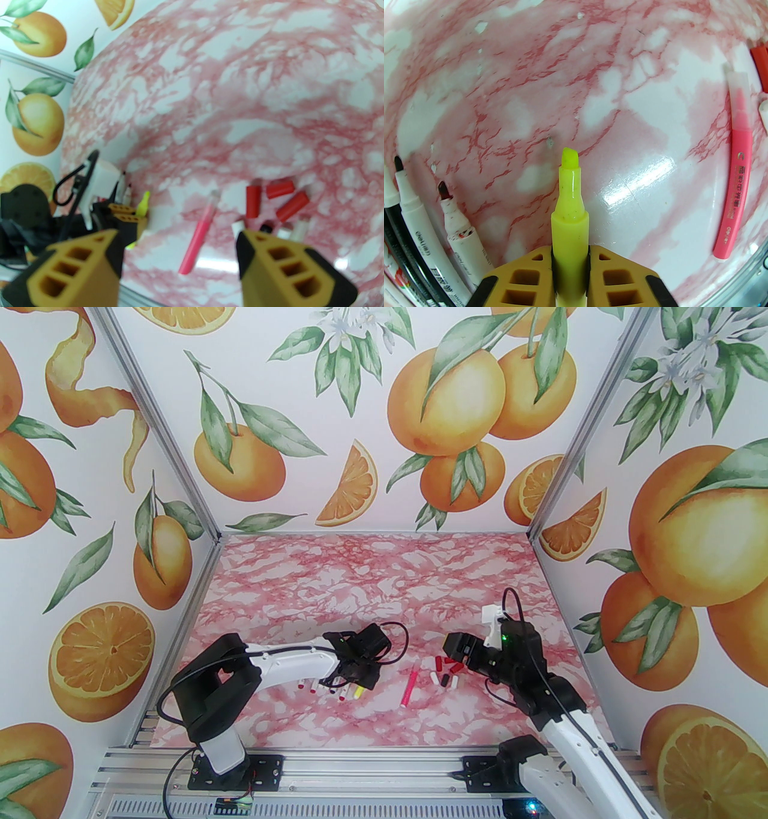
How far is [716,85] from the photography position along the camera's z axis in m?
0.089

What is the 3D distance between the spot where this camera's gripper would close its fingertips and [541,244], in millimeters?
9

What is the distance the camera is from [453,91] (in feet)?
0.249

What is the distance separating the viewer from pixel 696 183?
0.316ft

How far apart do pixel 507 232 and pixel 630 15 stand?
12.3 cm

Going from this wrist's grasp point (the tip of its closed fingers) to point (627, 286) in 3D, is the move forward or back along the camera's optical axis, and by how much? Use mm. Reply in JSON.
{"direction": "back", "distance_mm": 32}

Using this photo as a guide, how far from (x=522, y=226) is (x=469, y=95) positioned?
65 millimetres

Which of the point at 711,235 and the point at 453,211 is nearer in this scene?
the point at 453,211

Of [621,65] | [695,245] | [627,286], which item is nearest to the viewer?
[627,286]

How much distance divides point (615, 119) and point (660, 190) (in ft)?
0.142

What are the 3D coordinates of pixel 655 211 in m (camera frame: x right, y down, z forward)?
(0.044, 0.030, 0.096)

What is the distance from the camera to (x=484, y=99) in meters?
0.078

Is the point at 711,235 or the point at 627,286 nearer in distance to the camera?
the point at 627,286

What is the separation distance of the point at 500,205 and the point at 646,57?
0.317 feet

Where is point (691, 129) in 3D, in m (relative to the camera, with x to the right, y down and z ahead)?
(0.063, -0.013, 0.091)

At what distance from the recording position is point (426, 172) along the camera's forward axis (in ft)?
0.262

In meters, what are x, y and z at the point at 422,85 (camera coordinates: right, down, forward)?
(-0.072, -0.033, 0.073)

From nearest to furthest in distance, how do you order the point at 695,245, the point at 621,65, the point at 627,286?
the point at 627,286, the point at 621,65, the point at 695,245

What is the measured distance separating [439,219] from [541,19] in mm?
110

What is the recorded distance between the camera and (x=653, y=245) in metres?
0.100

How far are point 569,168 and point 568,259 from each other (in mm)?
38

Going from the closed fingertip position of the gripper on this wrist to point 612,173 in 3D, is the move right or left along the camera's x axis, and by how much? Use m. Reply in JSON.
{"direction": "right", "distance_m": 0.024}

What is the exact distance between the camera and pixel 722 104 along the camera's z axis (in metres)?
0.091

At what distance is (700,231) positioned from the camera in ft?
0.340

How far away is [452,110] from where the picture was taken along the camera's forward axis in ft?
0.254

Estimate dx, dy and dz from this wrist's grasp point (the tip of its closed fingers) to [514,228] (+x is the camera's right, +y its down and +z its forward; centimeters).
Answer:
(-2.1, -1.1, -0.3)
